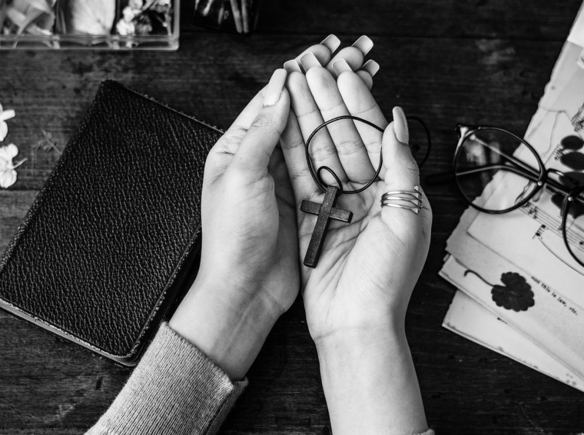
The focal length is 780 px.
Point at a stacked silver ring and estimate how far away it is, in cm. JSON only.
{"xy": [404, 199], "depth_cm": 39.1}
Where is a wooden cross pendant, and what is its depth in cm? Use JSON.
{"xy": [323, 222], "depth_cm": 40.2}
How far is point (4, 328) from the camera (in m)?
0.440
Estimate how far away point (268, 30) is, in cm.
47.8
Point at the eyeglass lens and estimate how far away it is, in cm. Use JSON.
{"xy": [495, 169], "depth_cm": 46.5}
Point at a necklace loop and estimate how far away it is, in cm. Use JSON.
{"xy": [379, 167], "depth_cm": 40.9}
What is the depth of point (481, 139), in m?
0.466
